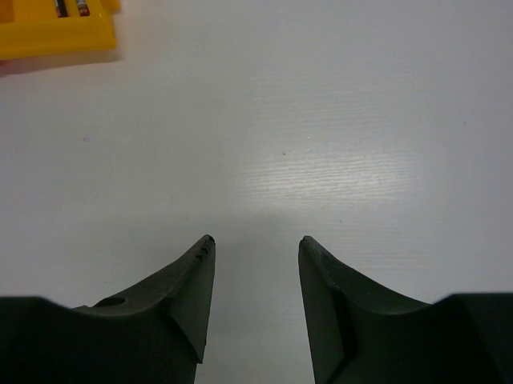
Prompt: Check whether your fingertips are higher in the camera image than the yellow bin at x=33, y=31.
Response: No

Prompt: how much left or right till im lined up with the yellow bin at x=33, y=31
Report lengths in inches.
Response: Left by 7.8 inches

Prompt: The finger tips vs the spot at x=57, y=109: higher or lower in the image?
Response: Lower

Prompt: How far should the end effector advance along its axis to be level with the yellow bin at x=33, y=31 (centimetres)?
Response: Around 21.2 centimetres

